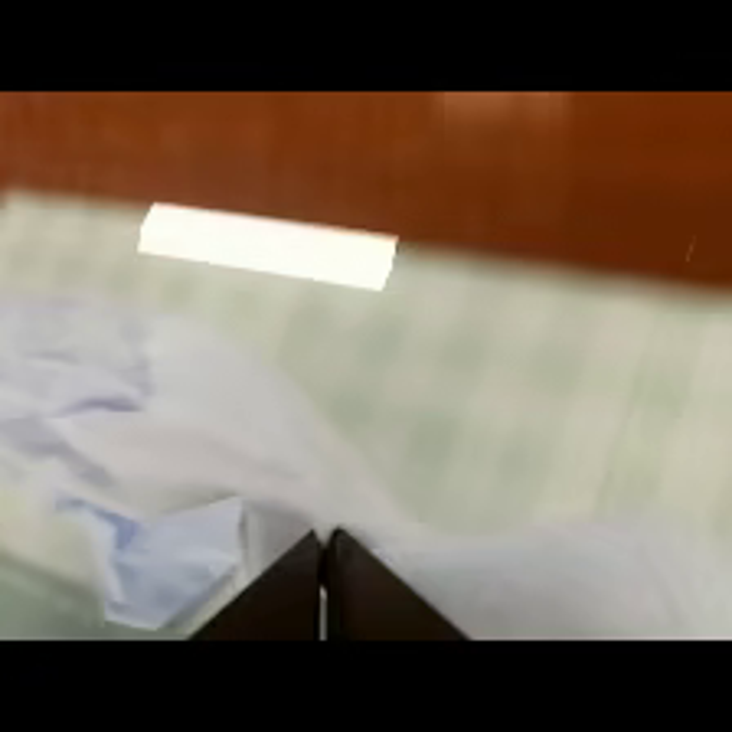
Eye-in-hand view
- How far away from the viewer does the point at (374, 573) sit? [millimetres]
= 162
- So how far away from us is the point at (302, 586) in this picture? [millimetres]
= 156
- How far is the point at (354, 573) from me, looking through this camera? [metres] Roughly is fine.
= 0.16
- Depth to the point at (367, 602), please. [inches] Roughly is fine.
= 6
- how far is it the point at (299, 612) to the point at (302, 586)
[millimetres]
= 13
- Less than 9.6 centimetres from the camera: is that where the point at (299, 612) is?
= no
